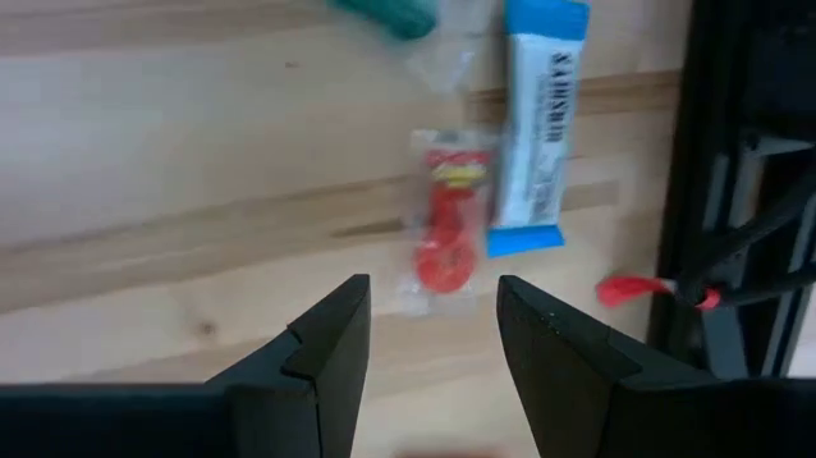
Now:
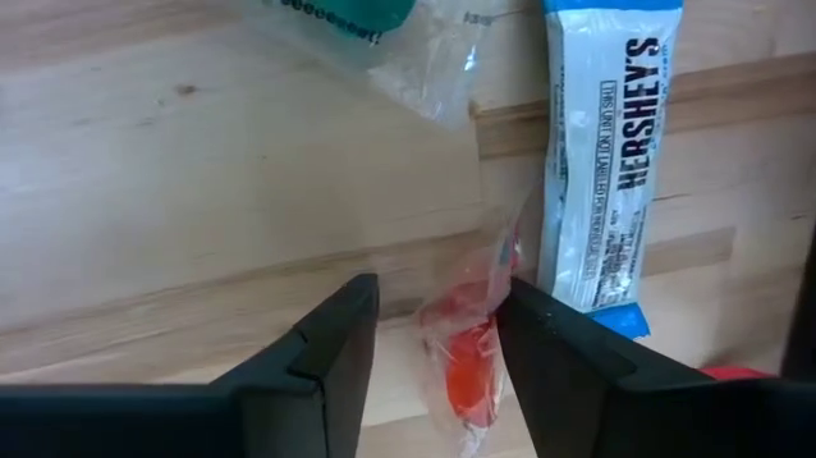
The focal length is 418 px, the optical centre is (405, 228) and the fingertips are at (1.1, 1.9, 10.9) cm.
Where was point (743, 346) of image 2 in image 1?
[628, 266]
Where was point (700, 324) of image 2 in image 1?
[599, 248]
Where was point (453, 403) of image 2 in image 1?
[423, 280]
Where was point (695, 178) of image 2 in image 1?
[591, 145]
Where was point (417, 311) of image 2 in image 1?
[407, 226]
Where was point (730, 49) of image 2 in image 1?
[611, 66]
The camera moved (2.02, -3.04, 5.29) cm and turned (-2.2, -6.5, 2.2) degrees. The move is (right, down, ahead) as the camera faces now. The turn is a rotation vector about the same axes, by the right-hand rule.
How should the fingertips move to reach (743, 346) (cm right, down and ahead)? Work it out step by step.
Match in image 1: (628, 266)
Lens distortion: small
Without the rotation = (628, 266) rotated by (2.2, 6.5, -2.2) degrees = (694, 242)
Shift in y = 242 - 346 = -104 px
Pixels from centre = 242 - 228 = 14 px
Depth = (focal length * move down - pixels from centre * move ahead) / shift = (418 * (-3.04) - 14 * 5.29) / (-104) = (-1270.72 - 74.06) / (-104) = -1344.78 / (-104) = 12.9 cm
Right of the camera ≈ 10.6 cm
Down from the camera ≈ 3.7 cm
From the fingertips = (right, down, depth) - fingertips = (10.6, 3.7, 12.9) - (1.1, 1.9, 10.9) = (9.5, 1.8, 2.0) cm
Between the fingers? no
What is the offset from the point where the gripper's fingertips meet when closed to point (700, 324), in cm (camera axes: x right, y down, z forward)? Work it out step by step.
Match in image 1: (599, 248)
Lens distortion: small
Without the rotation = (599, 248) rotated by (2.2, 6.5, -2.2) degrees = (660, 224)
Shift in y = 224 - 324 = -100 px
Pixels from centre = 224 - 228 = -4 px
Depth = (focal length * move down - pixels from centre * move ahead) / shift = (418 * (-3.04) - (-4) * 5.29) / (-100) = (-1270.72 - (-21.16)) / (-100) = -1249.56 / (-100) = 12.5 cm
Right of the camera = (x - centre x) * depth / focal length = (700 - 405) * 12.5 / 418 = 8.8 cm
Down from the camera = (y - centre y) * depth / focal length = (324 - 228) * 12.5 / 418 = 2.9 cm
From the fingertips = (right, down, depth) - fingertips = (8.8, 2.9, 12.5) - (1.1, 1.9, 10.9) = (7.7, 1.0, 1.6) cm
Between the fingers? no
